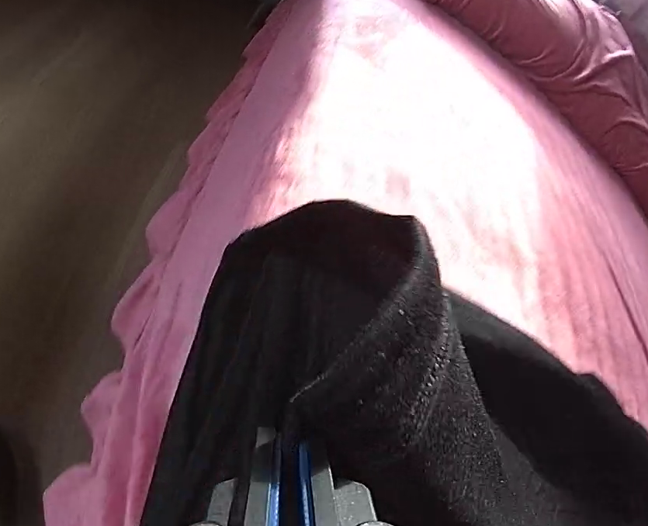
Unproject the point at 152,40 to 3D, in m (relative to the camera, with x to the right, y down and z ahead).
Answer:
(-0.419, -0.575, 1.062)

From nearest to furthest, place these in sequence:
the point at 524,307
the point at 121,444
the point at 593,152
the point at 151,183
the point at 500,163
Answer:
the point at 121,444, the point at 524,307, the point at 500,163, the point at 151,183, the point at 593,152

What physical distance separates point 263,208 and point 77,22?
1.031 meters

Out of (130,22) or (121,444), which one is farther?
(130,22)

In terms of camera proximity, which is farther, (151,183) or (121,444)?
(151,183)

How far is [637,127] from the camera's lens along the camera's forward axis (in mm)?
1045

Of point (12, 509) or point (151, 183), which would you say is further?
point (151, 183)

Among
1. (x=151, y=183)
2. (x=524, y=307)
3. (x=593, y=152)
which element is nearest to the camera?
(x=524, y=307)

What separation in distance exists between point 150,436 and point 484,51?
3.168 ft

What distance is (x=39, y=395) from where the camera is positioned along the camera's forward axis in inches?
20.67

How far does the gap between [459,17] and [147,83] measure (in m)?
0.700

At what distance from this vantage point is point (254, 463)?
10.1 centimetres

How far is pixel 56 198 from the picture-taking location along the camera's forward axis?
692mm

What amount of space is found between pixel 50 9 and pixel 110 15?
16.3cm

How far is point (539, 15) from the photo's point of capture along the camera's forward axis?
2.971 ft

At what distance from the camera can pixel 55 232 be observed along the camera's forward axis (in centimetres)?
66.3

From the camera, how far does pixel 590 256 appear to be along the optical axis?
0.568 meters

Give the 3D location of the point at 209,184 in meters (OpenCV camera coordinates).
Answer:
(-0.115, -0.081, 0.469)

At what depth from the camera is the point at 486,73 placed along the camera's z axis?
775mm

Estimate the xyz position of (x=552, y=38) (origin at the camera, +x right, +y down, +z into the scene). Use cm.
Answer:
(53.5, -53.1, 93.0)

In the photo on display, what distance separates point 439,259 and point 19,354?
0.541m

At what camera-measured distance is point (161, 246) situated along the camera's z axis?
1.772 ft

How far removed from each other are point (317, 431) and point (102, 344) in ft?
1.948
